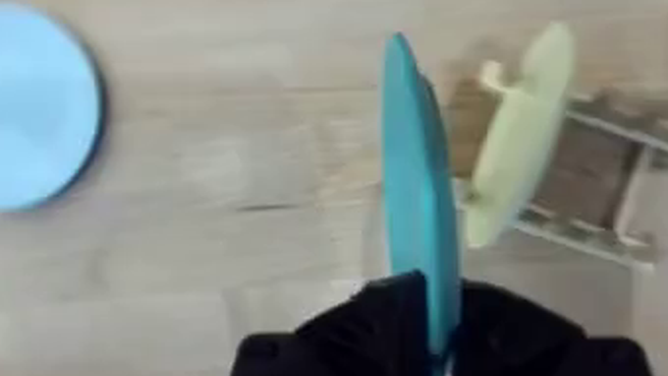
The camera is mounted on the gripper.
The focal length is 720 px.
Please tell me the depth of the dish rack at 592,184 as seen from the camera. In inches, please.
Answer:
15.5
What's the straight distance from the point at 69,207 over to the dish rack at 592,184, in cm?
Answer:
30.2
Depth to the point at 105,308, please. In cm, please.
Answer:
43.8
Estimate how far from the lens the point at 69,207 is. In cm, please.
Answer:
44.3
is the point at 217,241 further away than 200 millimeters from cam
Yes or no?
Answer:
Yes
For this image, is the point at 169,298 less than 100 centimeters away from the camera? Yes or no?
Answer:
Yes
